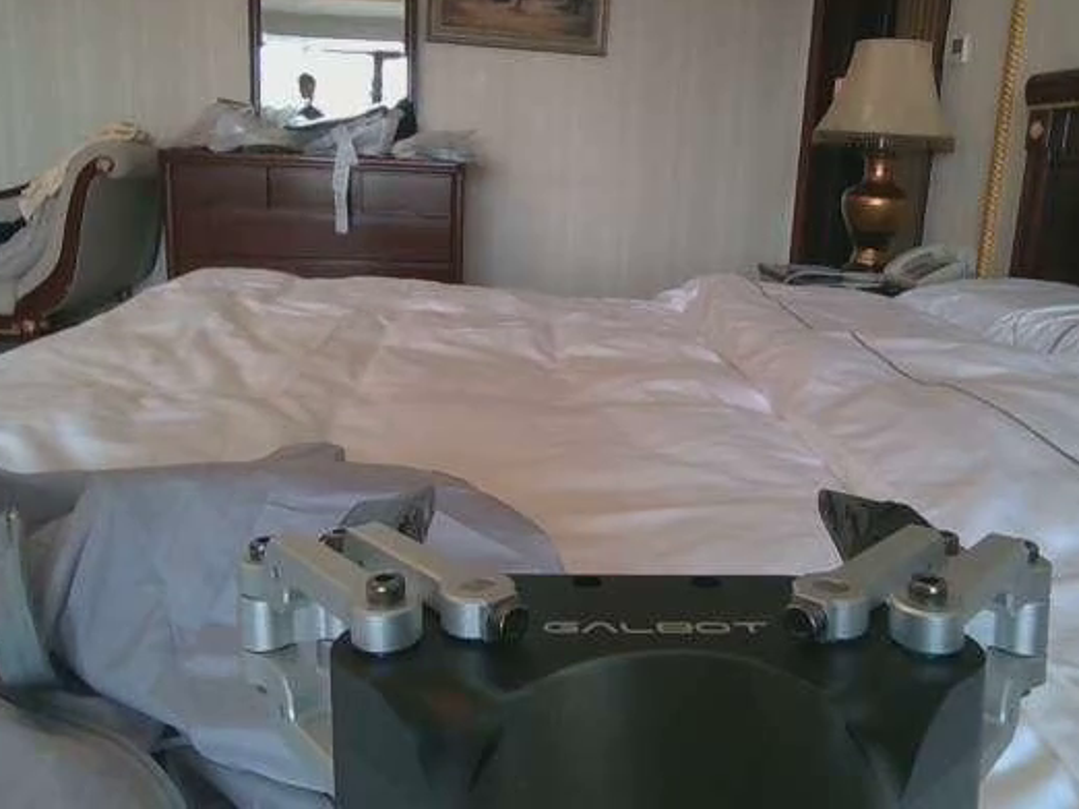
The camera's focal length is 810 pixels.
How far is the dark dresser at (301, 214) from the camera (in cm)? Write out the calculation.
True size ≈ 115.2 cm
Edge pixels: (167, 211), (462, 218)
Size in pixels = √((462 − 167)² + (218 − 211)²) = 295 px
Distance from the camera = focal length × true size ÷ size in pixels = 810 × 115.2 ÷ 295 = 316.3 cm
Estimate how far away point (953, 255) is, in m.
2.345
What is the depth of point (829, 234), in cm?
382.3
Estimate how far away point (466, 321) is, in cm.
148.6
